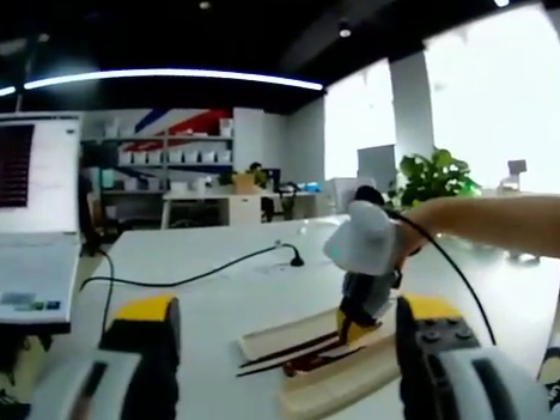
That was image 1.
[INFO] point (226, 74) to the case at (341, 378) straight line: 3.94 metres.
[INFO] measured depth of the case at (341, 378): 0.24 metres.
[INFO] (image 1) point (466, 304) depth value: 0.35 metres.
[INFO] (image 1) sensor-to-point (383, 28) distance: 2.24 metres.
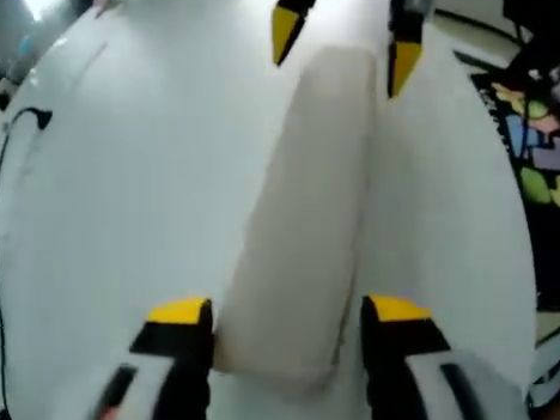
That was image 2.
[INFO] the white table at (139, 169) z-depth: 0.19 metres.
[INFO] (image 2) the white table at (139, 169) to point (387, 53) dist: 0.27 metres.
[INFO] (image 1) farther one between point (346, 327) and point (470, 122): Point (470, 122).
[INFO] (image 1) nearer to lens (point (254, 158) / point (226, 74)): Point (226, 74).
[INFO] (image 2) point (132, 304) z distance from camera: 0.15 metres.
